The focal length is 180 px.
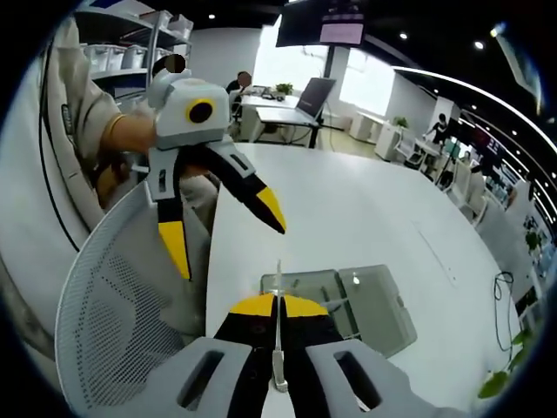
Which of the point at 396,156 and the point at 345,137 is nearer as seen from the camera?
the point at 396,156

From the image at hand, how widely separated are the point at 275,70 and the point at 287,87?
1652mm

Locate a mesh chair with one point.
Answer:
[114, 331]

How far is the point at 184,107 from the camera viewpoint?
0.125 metres

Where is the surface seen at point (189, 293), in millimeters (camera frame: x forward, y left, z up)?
(250, 144, -130)

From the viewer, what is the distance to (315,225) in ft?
1.342

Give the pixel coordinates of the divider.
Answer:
(278, 283)

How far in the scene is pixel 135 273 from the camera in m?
0.170

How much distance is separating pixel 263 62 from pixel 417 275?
5.085 m

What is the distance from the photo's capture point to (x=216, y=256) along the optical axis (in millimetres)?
309

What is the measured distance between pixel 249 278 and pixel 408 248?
40.2cm

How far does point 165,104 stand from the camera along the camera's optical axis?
11.7 cm

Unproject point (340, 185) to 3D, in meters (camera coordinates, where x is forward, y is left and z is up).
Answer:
(0.574, -0.201, 0.089)

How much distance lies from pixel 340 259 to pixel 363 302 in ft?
0.367

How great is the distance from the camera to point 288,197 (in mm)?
479

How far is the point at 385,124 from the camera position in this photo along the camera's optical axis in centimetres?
317.1

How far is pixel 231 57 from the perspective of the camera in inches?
126.04

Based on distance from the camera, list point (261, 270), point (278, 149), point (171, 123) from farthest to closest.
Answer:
point (278, 149) > point (261, 270) > point (171, 123)

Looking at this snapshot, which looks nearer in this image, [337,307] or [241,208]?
[337,307]
